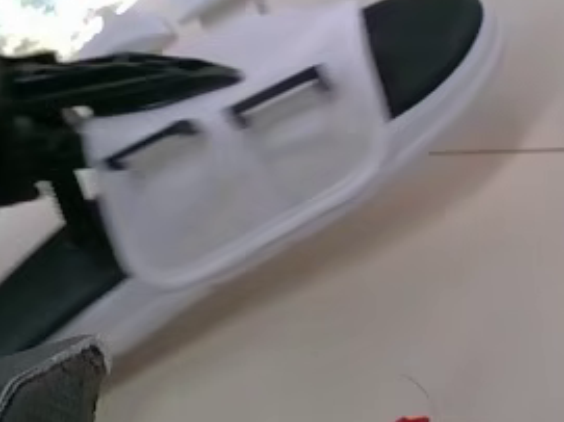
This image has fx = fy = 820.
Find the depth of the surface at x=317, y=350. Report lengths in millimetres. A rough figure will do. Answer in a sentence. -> The surface at x=317, y=350 lies at roughly 275mm from the camera.
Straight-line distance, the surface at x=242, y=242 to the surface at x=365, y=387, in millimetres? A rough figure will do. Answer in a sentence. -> As the crow flies, the surface at x=242, y=242 to the surface at x=365, y=387 is 71mm.
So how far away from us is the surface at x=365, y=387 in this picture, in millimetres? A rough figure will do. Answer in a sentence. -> The camera sees the surface at x=365, y=387 at a depth of 249mm.
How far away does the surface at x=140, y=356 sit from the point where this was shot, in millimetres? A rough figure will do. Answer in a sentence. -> Seen from the camera, the surface at x=140, y=356 lies at a depth of 325mm.
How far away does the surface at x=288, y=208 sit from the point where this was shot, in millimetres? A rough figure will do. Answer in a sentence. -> The distance from the camera to the surface at x=288, y=208 comes out to 287mm.
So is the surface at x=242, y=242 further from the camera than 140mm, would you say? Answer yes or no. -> yes
